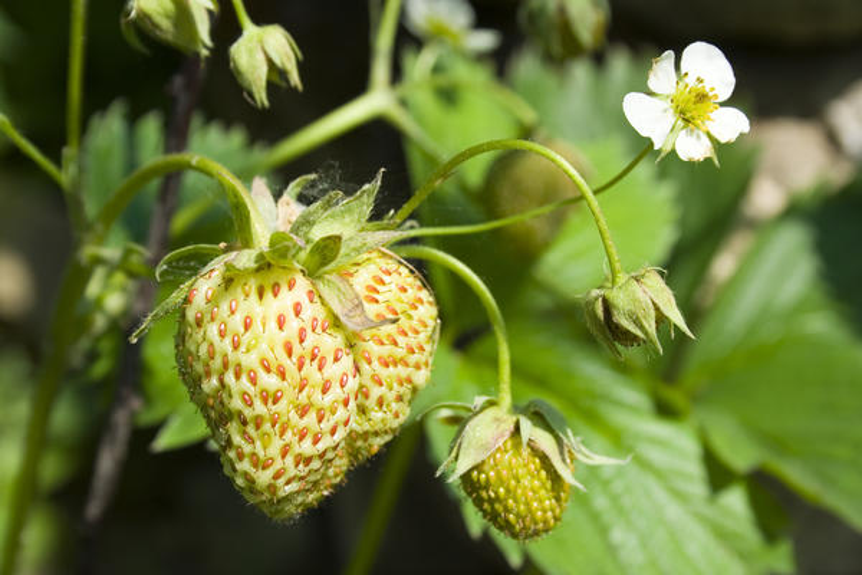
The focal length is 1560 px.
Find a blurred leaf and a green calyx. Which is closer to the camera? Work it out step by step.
Blurred leaf: at (634, 492), depth ~ 24.0 cm
Green calyx: at (290, 245), depth ~ 17.1 cm
Compare the depths: 17.1 < 24.0
Answer: green calyx
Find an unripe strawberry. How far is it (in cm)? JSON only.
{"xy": [299, 344], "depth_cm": 17.1}
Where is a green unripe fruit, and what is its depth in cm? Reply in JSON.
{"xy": [529, 194], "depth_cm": 24.5}
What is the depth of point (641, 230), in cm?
27.1
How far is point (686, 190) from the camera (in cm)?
29.6
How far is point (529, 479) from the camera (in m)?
0.18
